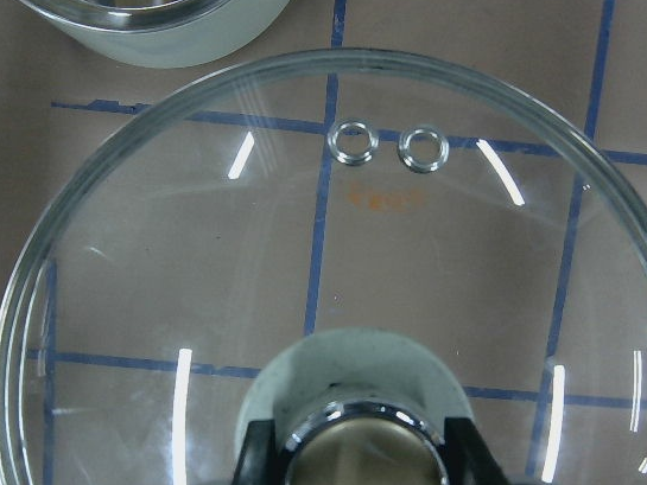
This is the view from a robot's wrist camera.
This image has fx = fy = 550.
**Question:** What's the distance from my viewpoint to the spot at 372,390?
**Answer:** The distance between the lens and the spot at 372,390 is 5.9 inches.

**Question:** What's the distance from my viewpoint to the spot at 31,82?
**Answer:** The distance between the lens and the spot at 31,82 is 19.2 inches.

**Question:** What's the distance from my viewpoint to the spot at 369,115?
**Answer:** The distance between the lens and the spot at 369,115 is 19.6 inches.

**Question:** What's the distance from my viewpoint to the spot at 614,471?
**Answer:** The distance between the lens and the spot at 614,471 is 21.5 inches.

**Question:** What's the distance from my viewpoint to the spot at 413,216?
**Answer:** The distance between the lens and the spot at 413,216 is 20.4 inches.

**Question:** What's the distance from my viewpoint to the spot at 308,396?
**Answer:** The distance between the lens and the spot at 308,396 is 6.3 inches.

